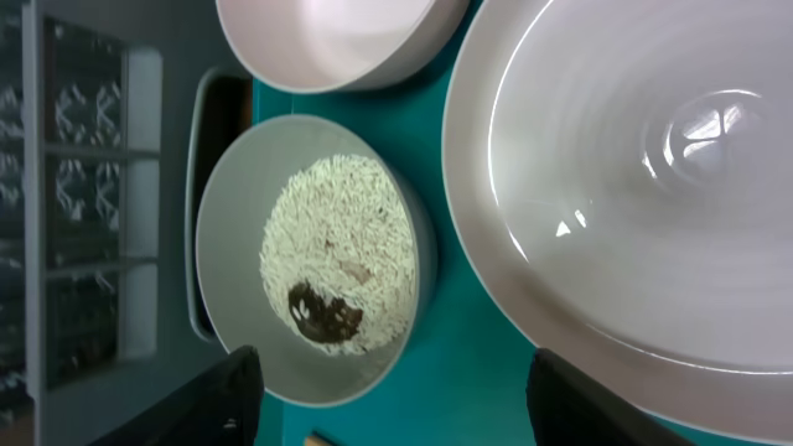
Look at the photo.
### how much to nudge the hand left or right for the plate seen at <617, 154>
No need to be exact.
8 cm to the right.

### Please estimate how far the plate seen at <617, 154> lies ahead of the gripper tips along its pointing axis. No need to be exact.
About 7 cm.

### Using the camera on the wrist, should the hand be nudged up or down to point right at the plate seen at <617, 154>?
Up.

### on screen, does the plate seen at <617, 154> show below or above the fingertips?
Above.

